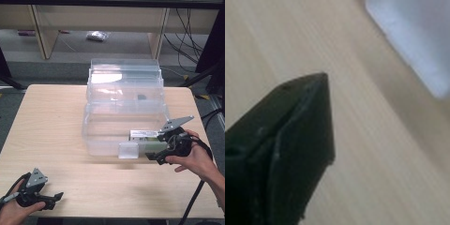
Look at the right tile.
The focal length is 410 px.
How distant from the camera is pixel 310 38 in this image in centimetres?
27.8

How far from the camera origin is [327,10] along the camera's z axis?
0.281 meters

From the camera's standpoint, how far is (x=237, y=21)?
299 mm

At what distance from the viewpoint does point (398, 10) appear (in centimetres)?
19.7

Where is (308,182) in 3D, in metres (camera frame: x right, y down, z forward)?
(-0.005, 0.015, 0.092)

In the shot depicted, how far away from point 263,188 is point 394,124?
0.173 metres

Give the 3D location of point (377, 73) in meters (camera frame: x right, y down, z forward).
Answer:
(0.025, -0.024, 0.255)

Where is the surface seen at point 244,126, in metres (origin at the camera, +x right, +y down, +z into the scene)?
(-0.016, 0.002, 0.081)

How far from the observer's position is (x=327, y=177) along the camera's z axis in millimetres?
244

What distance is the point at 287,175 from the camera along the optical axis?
0.081m

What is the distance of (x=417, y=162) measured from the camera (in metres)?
0.231

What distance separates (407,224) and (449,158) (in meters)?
0.041

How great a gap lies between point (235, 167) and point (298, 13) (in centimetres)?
22.9

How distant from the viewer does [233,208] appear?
0.074 m

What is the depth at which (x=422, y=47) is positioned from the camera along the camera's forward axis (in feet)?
0.618
